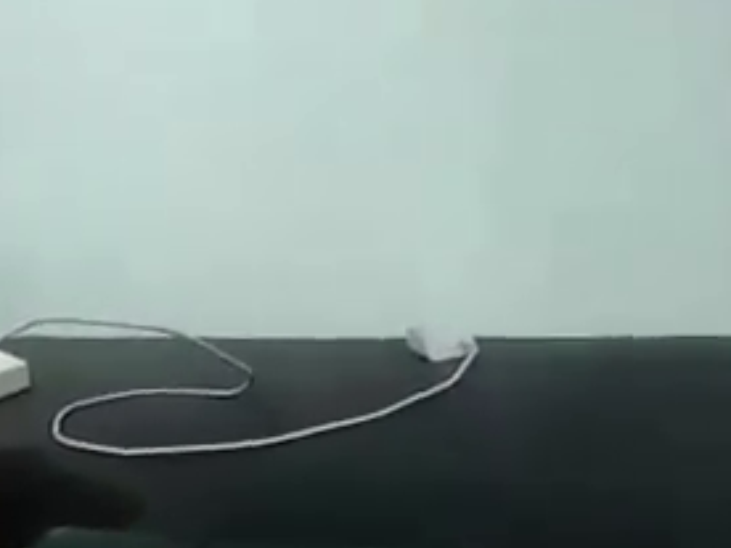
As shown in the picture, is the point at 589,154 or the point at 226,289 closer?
the point at 589,154

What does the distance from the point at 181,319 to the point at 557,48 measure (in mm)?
534

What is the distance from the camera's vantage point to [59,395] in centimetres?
42.3

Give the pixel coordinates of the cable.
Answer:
(239, 446)

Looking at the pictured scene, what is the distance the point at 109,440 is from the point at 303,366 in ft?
0.660

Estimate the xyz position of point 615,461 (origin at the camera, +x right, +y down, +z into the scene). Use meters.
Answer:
(0.126, 0.081, 0.242)

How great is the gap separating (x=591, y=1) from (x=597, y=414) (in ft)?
1.304

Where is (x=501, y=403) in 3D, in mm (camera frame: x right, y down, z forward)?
(89, 77, 341)

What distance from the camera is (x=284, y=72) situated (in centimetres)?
58.5

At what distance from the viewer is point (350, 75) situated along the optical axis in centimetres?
56.4

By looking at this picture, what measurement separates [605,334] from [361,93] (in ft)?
1.102

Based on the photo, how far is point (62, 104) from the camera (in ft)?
2.245

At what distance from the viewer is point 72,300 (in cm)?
72.0

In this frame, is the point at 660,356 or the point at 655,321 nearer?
the point at 660,356

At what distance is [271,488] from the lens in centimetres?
23.6

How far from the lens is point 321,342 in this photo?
0.577 meters

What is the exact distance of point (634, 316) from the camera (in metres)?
0.504

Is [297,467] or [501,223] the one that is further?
[501,223]
